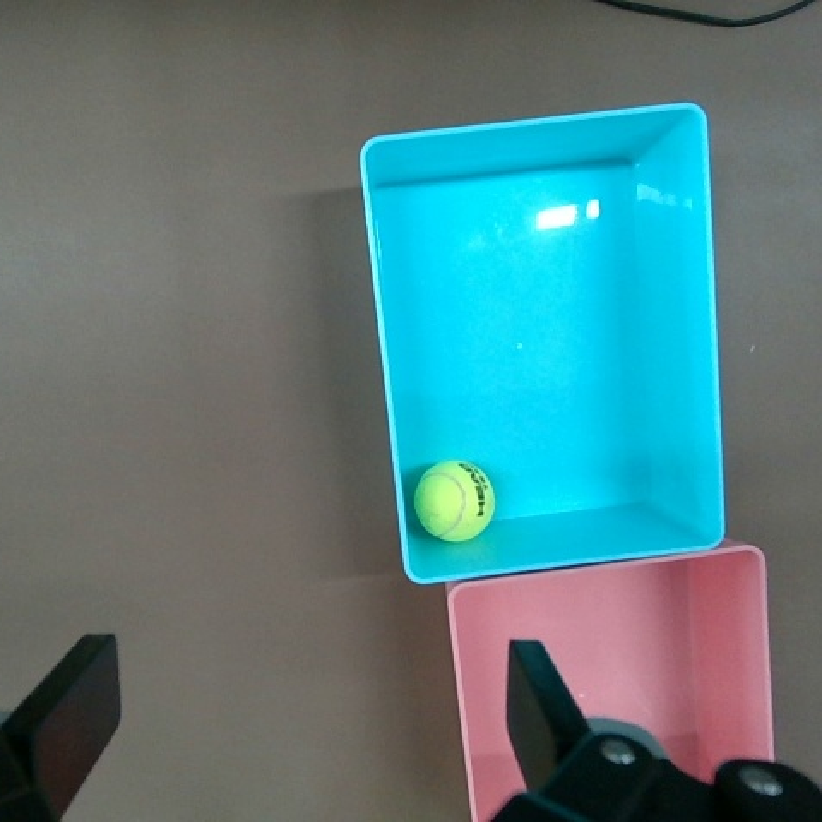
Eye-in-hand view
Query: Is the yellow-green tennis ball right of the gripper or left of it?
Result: right
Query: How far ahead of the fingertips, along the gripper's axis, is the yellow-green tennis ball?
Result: 35.7 cm
